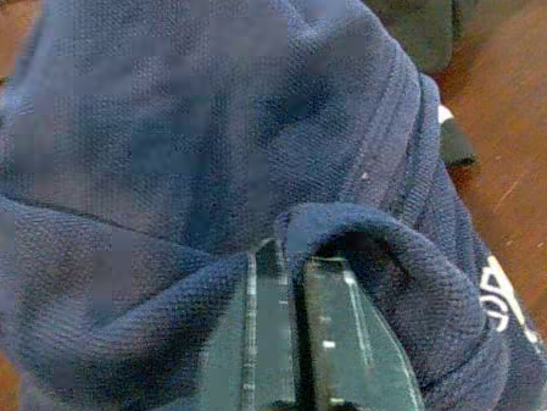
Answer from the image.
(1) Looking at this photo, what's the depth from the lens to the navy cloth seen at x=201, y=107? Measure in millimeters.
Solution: Roughly 117 mm from the viewpoint.
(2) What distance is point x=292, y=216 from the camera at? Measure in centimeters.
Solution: The camera is 10.0 cm from point x=292, y=216.
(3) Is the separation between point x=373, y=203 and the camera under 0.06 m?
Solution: no
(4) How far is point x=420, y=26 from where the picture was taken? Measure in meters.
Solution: Roughly 0.262 m from the viewpoint.
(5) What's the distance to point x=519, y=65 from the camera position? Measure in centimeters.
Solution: Roughly 27.6 cm from the viewpoint.
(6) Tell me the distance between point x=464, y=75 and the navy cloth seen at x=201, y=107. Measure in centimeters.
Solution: Around 21.3 cm.
